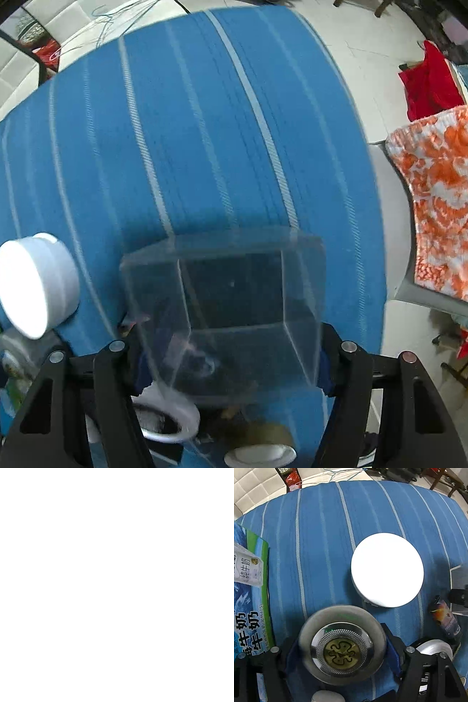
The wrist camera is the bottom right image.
From the camera's viewpoint, the closer of the white-rimmed tin at <433, 648> and the blue striped tablecloth at <320, 535> is the white-rimmed tin.
From where the picture was taken, the round silver tin at <342, 632> is about three inches away.
The direct distance between the white round tin at <387, 569> and the small dark bottle at <445, 618> works out to four inches.
A string stretched from pixel <281, 566> to the white-rimmed tin at <433, 648> would measure eight inches.
The photo places pixel <281, 566> at a depth of five inches.
Looking through the camera, the white round tin at <387, 569> is about four inches away.
Of pixel <302, 548> and pixel <248, 543>, the camera is closer to pixel <248, 543>.
Along the camera's viewing axis, the small dark bottle at <445, 618> is five inches out.
